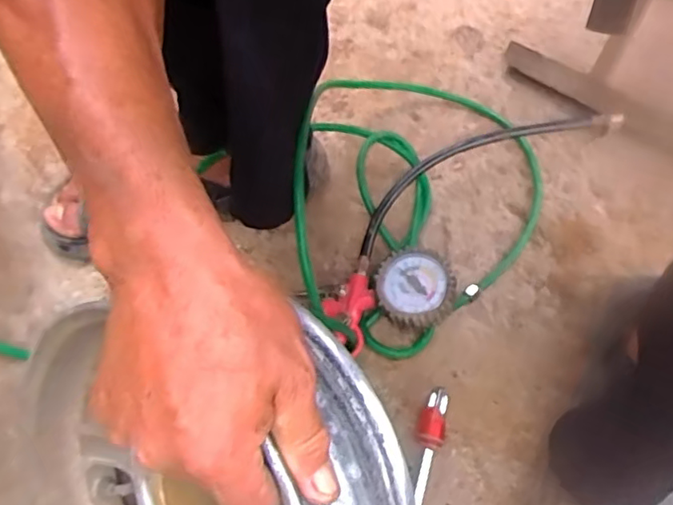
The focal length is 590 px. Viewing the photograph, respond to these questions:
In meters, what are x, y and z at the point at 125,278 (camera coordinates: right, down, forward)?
(-0.087, 0.011, 0.258)

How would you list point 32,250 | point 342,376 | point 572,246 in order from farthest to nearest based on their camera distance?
point 32,250
point 572,246
point 342,376

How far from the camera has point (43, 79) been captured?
24.9cm

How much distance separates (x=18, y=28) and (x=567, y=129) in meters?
0.54

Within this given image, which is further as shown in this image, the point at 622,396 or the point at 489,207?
the point at 489,207

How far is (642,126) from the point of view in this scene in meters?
0.62

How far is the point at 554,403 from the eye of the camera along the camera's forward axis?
51.2 centimetres

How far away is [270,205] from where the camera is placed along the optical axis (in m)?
0.44

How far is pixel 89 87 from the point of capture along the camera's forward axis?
24.3 centimetres

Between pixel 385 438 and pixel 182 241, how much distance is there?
15.7cm

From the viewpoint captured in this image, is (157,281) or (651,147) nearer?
(157,281)

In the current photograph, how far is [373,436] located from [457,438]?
0.21 metres

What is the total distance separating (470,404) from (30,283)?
18.24 inches

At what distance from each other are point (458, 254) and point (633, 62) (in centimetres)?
31.7

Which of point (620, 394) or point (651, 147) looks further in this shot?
point (651, 147)

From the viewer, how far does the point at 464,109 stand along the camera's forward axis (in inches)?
26.56

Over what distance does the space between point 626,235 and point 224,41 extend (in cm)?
43.3

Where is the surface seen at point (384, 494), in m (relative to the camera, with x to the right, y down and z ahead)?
(0.028, 0.131, 0.319)

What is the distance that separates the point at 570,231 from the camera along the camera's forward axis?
579mm

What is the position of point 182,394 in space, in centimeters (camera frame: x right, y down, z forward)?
(-6.0, 5.7, 24.2)

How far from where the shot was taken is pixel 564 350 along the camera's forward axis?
0.53 m

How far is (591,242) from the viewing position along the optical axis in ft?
1.87

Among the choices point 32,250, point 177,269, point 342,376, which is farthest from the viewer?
point 32,250
